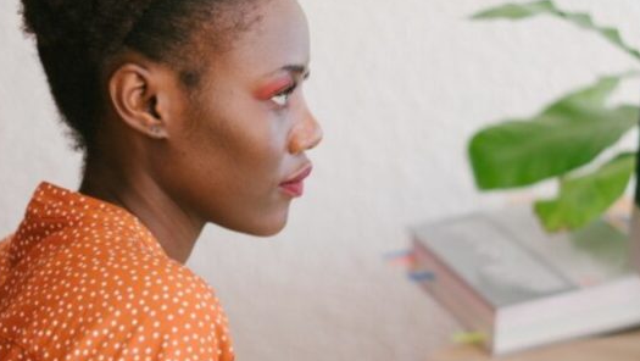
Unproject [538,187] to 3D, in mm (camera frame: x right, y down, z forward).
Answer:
(284, 9, 1876)

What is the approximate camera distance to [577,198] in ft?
4.80

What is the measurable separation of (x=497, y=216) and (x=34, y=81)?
613 millimetres

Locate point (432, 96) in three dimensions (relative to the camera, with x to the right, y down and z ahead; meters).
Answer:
(0.14, -0.11, 1.87)

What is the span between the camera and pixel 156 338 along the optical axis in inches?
34.9

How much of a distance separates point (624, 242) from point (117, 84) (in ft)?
2.38

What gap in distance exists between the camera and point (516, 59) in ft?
6.08

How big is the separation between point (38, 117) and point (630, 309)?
31.3 inches

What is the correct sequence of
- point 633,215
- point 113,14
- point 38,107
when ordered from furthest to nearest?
point 38,107 → point 633,215 → point 113,14

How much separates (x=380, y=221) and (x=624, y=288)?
0.53 meters

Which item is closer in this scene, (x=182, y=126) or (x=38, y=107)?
(x=182, y=126)

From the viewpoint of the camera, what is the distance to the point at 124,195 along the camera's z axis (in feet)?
3.40

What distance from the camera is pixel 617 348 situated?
4.64 feet

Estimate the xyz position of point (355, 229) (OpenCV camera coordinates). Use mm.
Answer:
(47, 66, 1923)

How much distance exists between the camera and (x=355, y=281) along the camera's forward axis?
1.96m

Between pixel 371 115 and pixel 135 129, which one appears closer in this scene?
pixel 135 129

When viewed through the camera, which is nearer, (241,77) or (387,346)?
(241,77)

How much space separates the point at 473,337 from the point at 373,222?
1.65 ft

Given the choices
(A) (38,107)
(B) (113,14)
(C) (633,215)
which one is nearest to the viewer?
(B) (113,14)

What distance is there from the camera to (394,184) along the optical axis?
1.91 meters

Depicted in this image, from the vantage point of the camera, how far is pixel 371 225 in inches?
75.7

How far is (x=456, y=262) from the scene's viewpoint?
149 centimetres

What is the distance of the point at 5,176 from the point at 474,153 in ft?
2.25
